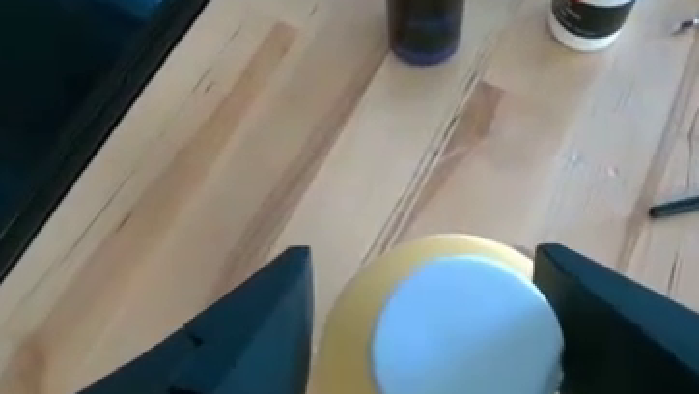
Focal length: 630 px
<question>The white cap at [464, 354] vs the spot at pixel [78, 155], which is nearer the lens? Format: JSON</question>
<answer>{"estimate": "white cap at [464, 354]"}</answer>
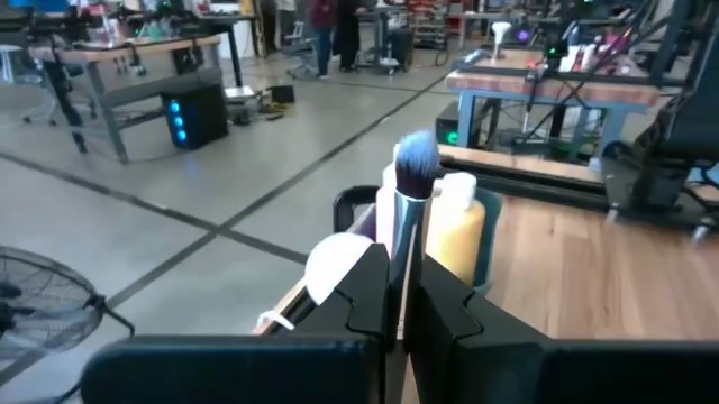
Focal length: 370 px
<question>The spot at pixel [490, 54] vs the blue-bristled brush at [412, 191], which is nearer the lens? Format: JSON</question>
<answer>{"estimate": "blue-bristled brush at [412, 191]"}</answer>
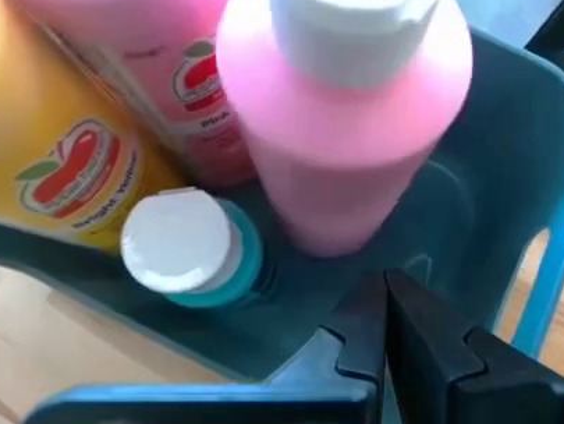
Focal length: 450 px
<question>The spot at pixel [66, 95] vs the spot at pixel [73, 283], which is nearer the lens? Format: JSON</question>
<answer>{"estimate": "spot at pixel [66, 95]"}</answer>
